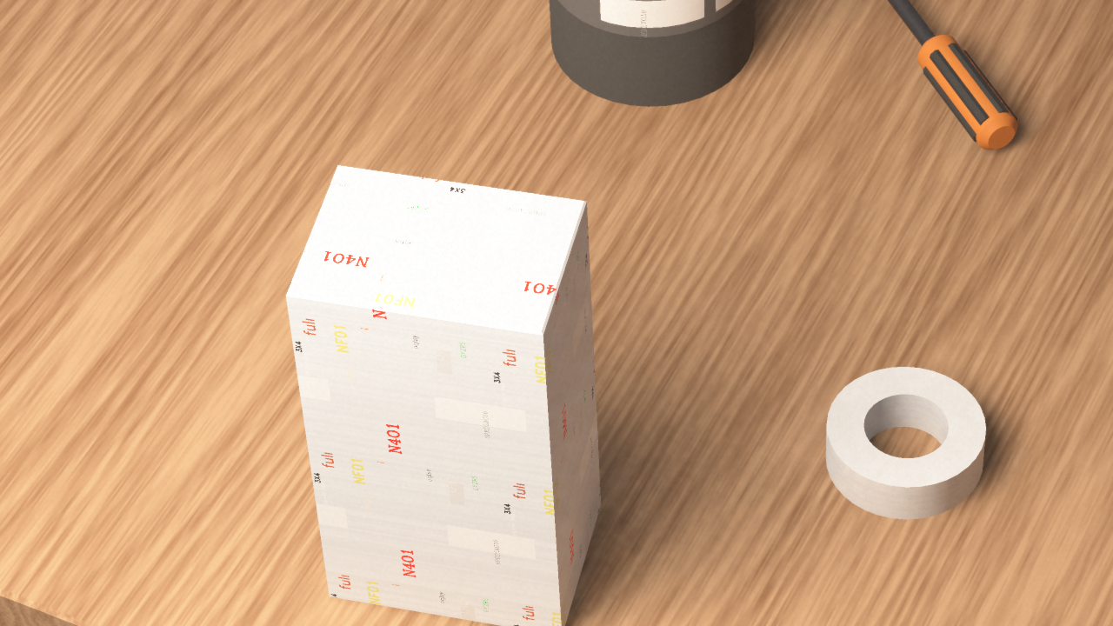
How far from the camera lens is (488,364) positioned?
1.139m

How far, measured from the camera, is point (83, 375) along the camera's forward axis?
4.398ft

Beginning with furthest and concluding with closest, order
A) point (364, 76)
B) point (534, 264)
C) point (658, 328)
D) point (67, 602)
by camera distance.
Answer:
1. point (364, 76)
2. point (658, 328)
3. point (67, 602)
4. point (534, 264)

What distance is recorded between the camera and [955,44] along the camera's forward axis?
142.2 centimetres

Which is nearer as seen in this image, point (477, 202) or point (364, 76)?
point (477, 202)

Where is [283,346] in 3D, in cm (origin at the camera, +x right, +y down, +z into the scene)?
(-10.8, 1.3, 134.7)

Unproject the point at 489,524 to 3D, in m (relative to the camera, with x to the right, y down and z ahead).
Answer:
(-0.024, 0.075, 1.204)

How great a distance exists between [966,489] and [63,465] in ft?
1.139

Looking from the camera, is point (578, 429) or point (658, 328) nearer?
point (578, 429)

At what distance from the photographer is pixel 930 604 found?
49.09 inches

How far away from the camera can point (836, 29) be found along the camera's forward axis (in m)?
1.459

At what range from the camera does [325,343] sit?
115.2 centimetres

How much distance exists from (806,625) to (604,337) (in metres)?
0.162

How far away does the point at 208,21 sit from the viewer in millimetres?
1478

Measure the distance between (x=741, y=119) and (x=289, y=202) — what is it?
19.3 centimetres

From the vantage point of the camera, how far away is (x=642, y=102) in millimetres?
1430

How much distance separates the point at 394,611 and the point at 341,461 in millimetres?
83
